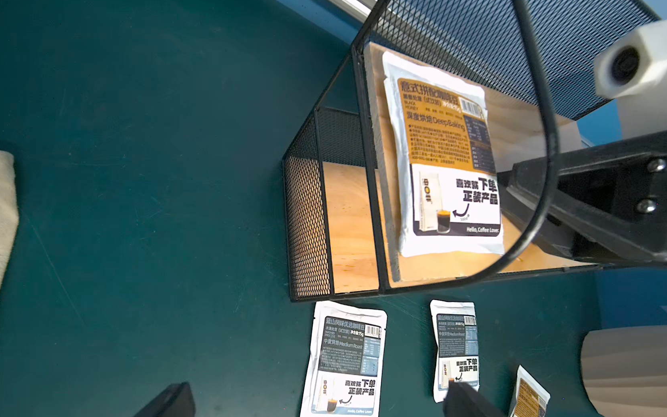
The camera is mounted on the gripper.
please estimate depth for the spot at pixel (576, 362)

~0.512 metres

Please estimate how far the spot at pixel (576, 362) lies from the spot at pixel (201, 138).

~0.723 metres

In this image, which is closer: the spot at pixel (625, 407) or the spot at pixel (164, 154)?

The spot at pixel (164, 154)

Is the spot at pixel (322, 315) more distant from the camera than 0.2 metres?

Yes

